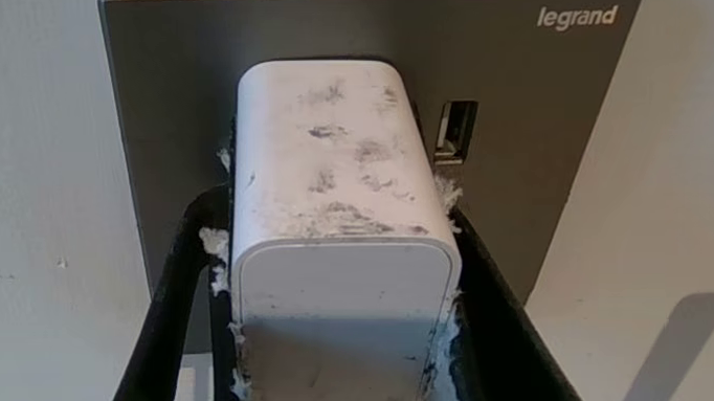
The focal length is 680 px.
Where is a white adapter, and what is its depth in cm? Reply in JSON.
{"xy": [343, 251], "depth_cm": 8.4}
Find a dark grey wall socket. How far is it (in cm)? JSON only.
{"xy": [497, 37], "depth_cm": 10.5}
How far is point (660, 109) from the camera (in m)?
0.125
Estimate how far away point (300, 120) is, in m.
0.099
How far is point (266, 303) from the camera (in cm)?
9.0
